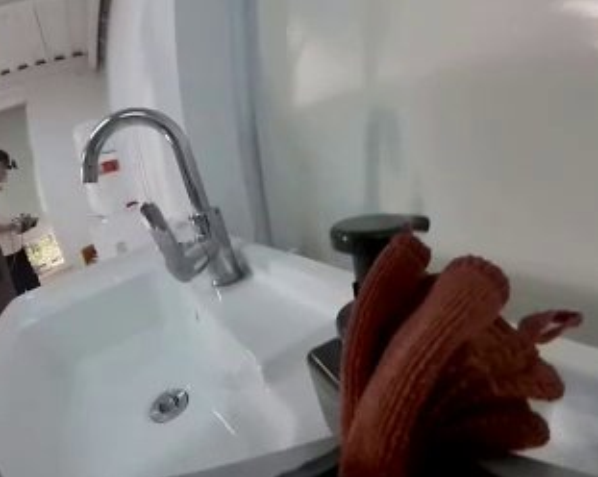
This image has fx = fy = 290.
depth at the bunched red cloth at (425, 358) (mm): 68
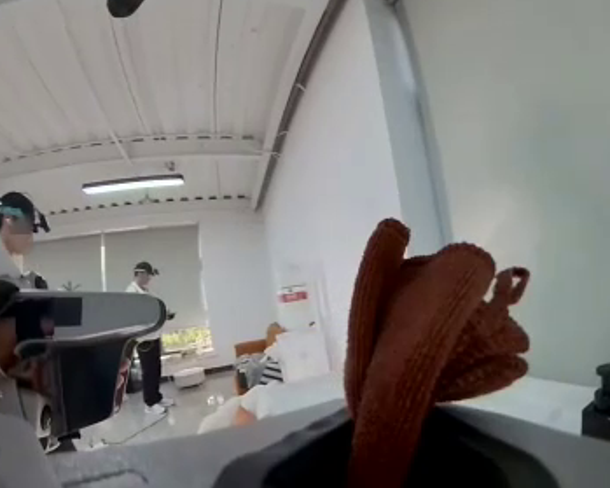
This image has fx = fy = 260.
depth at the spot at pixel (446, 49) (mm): 840
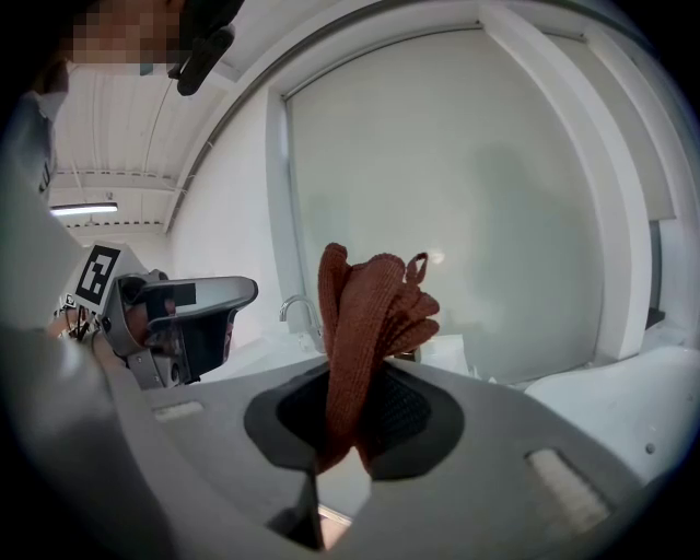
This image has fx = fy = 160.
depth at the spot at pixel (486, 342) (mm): 549
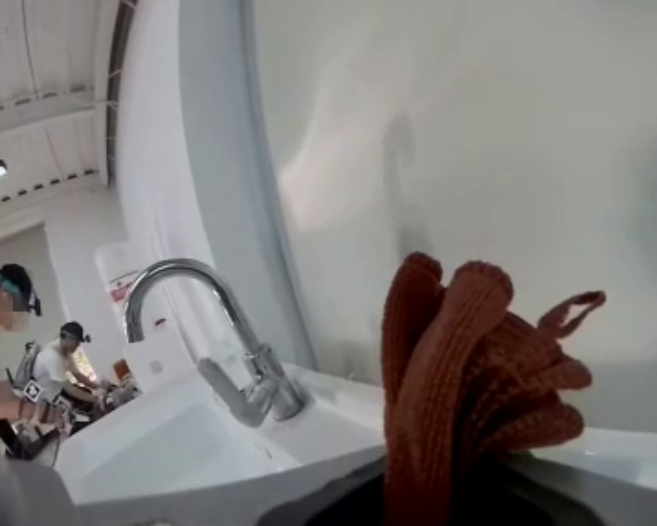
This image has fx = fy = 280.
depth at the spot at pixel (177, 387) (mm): 705
